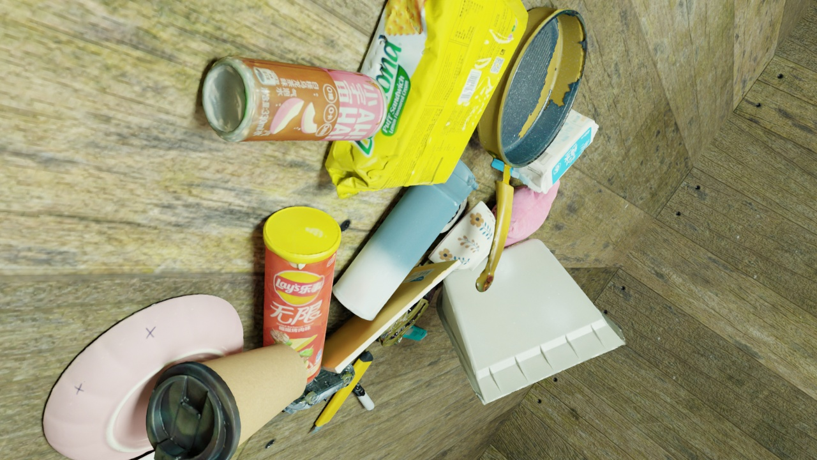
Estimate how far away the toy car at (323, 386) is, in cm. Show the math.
Edge pixels: (283, 410), (352, 366)
Physical span parallel to the image plane ≈ 10.9 cm
Span in the image = sqrt((352 - 283)^2 + (410 - 366)^2) = 82 px
Focal length ≈ 590 px
Distance = focal length * physical span / span in the image = 590 * 10.9 / 82 = 78.4 cm
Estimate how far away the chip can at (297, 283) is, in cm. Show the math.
Edge pixels: (334, 220), (308, 382)
Physical span parallel to the image plane ≈ 17.1 cm
Span in the image = sqrt((334 - 308)^2 + (382 - 220)^2) = 164 px
Distance = focal length * physical span / span in the image = 590 * 17.1 / 164 = 61.5 cm
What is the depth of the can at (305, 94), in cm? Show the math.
Edge pixels: (201, 98), (384, 98)
Physical span parallel to the image plane ≈ 14.2 cm
Span in the image = 384 - 201 = 183 px
Distance = focal length * physical span / span in the image = 590 * 14.2 / 183 = 45.8 cm
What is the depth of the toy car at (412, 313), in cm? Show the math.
Edge pixels: (377, 340), (436, 286)
Physical span parallel to the image plane ≈ 12.1 cm
Span in the image = sqrt((436 - 377)^2 + (340 - 286)^2) = 80 px
Distance = focal length * physical span / span in the image = 590 * 12.1 / 80 = 89.2 cm
